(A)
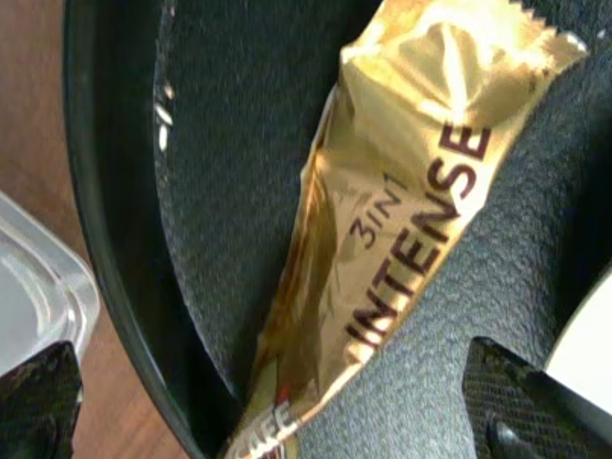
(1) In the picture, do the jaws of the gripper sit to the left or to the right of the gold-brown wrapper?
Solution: left
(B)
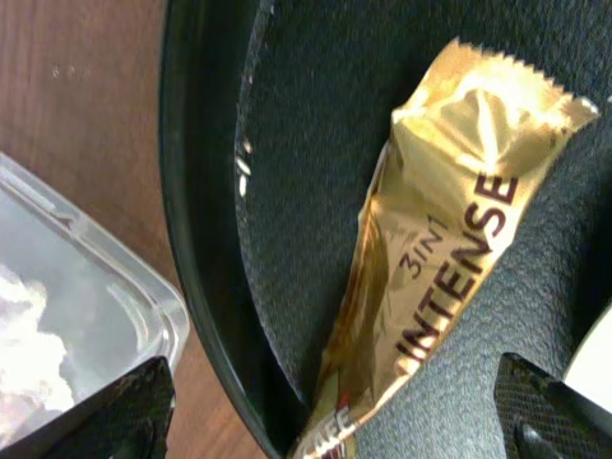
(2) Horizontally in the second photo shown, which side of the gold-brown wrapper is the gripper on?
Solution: left
